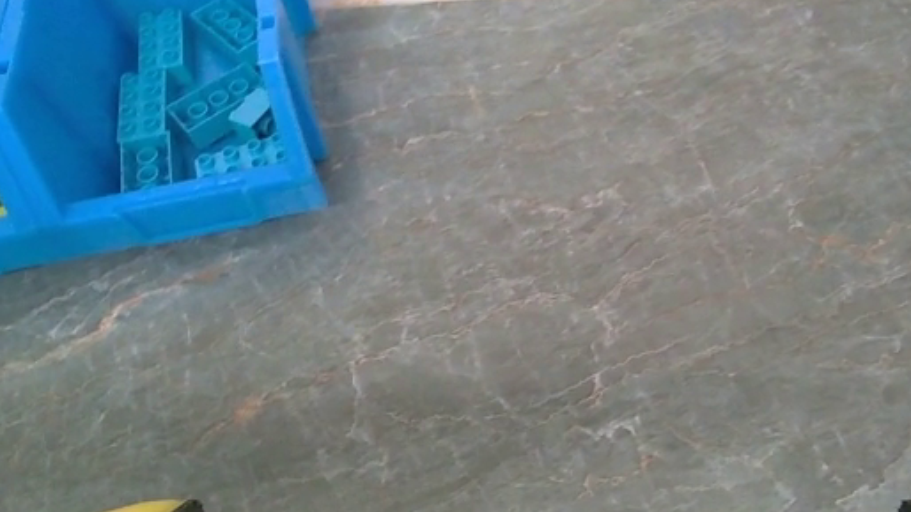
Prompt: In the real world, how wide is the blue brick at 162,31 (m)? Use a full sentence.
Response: In reality, the blue brick at 162,31 is 0.035 metres wide.

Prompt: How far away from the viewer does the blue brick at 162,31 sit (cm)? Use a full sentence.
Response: From where the picture was taken, the blue brick at 162,31 is about 51.6 centimetres away.

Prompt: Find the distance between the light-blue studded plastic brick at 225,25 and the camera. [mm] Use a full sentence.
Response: The distance between the lens and the light-blue studded plastic brick at 225,25 is 518 millimetres.

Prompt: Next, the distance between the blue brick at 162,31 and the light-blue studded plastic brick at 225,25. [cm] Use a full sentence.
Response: As the crow flies, the blue brick at 162,31 to the light-blue studded plastic brick at 225,25 is 4.8 centimetres.

